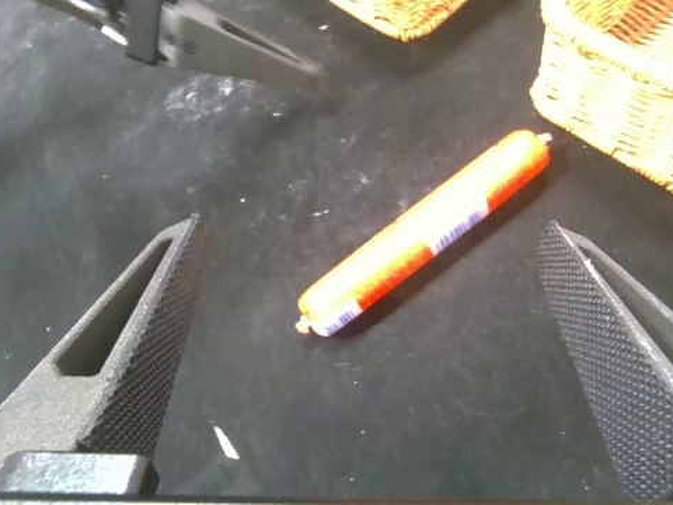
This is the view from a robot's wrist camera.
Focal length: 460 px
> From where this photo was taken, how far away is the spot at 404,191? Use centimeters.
28.8 cm.
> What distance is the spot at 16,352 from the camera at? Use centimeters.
Roughly 32.3 cm.
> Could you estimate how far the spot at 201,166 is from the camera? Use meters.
About 0.348 m.
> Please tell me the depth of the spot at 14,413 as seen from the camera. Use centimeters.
I'd estimate 7.6 cm.
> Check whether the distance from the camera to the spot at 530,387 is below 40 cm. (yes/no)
yes
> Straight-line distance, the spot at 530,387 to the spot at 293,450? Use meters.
They're about 0.126 m apart.
